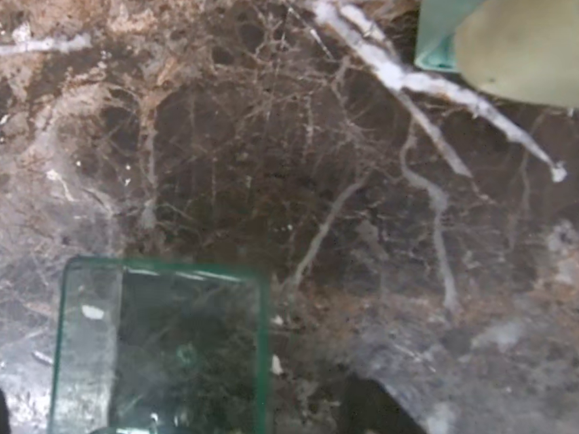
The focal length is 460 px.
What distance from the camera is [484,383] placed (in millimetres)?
147

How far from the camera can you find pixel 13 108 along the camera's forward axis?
0.426ft

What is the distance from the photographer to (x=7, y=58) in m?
0.129

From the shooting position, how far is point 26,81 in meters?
0.130

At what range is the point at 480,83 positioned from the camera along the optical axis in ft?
0.358

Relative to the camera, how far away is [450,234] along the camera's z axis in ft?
0.476

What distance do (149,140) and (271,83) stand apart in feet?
0.135

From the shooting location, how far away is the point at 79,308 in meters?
0.135

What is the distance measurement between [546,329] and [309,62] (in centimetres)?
9.3

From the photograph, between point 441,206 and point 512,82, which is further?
point 441,206

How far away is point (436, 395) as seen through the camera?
0.478ft

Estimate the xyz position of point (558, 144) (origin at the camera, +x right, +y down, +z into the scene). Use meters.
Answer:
(0.072, -0.021, 0.147)

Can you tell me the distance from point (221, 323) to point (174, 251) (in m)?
0.024

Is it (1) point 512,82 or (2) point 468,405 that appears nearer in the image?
(1) point 512,82

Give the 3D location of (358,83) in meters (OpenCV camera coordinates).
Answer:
(0.019, -0.038, 0.141)

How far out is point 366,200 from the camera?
14.3 centimetres

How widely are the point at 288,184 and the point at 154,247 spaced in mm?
44

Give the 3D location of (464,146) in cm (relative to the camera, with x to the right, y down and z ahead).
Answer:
(4.8, -2.0, 14.5)

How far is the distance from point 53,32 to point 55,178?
0.045 metres

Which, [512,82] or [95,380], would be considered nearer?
[512,82]

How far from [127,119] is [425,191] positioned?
0.090 meters
